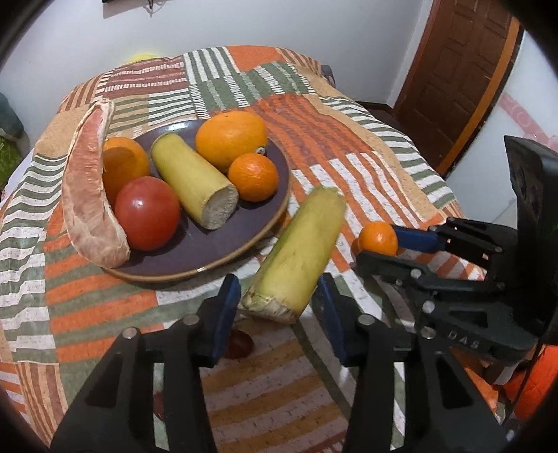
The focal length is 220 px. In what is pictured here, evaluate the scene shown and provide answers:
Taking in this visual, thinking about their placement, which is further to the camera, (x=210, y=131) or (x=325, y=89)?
(x=325, y=89)

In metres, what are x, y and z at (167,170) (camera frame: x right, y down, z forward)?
(-0.086, -0.042, 0.145)

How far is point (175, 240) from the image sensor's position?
0.452 feet

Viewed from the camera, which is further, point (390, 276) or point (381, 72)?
point (381, 72)

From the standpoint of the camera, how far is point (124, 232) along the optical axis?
0.100m

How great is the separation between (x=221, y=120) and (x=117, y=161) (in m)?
0.090

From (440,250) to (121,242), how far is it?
0.224m

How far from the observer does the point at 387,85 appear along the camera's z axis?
1532 mm

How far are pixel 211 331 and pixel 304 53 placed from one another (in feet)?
5.053

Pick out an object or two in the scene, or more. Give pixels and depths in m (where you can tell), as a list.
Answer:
- wooden door (453, 80)
- dark purple plate (209, 254): 0.127 m
- tomato (146, 213): 0.108 m

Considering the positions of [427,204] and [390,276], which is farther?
[427,204]

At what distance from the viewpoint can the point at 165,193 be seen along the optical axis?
0.120 m

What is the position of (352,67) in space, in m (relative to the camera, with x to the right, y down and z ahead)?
(0.568, -1.227, 1.268)

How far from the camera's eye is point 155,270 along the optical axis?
0.364 ft

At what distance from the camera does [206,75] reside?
33.8 cm

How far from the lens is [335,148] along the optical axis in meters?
0.228

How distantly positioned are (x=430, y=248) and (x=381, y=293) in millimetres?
55

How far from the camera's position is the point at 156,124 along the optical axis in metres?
0.250
